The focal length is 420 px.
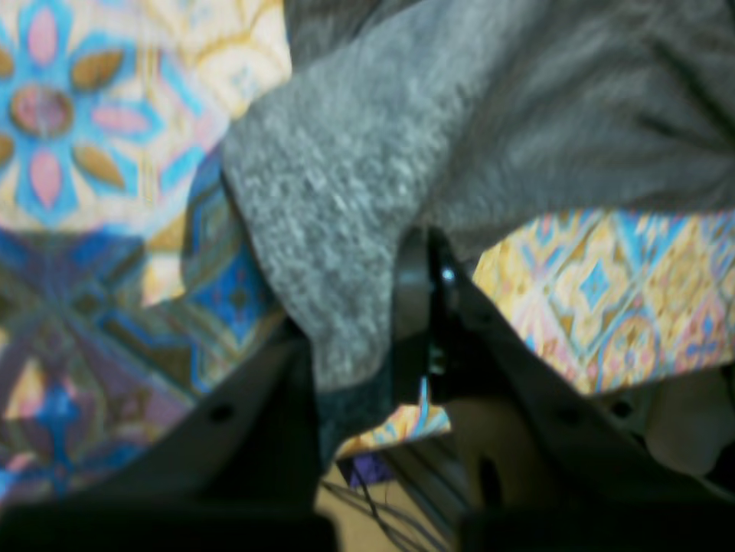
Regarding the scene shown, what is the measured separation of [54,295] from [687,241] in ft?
1.44

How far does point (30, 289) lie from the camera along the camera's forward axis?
6.16 inches

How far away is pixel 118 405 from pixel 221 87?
0.13m

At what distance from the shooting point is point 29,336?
0.522 feet

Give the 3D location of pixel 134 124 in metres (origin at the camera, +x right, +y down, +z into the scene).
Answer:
(-0.085, -0.055, 0.161)

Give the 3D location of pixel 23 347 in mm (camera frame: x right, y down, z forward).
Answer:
(-122, 26, 159)

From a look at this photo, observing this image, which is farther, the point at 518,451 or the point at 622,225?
the point at 622,225

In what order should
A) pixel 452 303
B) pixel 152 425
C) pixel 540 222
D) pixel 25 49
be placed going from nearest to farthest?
pixel 452 303
pixel 25 49
pixel 152 425
pixel 540 222

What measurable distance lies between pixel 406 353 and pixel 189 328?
11.8cm

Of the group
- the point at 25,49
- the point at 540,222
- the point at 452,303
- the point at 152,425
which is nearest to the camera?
the point at 452,303

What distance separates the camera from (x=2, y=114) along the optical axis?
5.68 inches

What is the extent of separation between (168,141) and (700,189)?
388 mm

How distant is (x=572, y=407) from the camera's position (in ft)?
0.21

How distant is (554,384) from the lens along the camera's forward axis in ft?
0.23

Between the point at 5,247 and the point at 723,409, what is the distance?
5.022 ft

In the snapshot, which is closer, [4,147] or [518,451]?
[518,451]

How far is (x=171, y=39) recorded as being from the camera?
0.528ft

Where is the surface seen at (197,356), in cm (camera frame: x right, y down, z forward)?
(-7.2, 3.5, 18.5)

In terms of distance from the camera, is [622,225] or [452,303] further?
[622,225]

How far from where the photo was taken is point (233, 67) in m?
0.17

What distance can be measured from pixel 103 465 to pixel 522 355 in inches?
7.07

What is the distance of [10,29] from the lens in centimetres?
14.2

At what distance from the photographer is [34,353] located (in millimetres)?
161
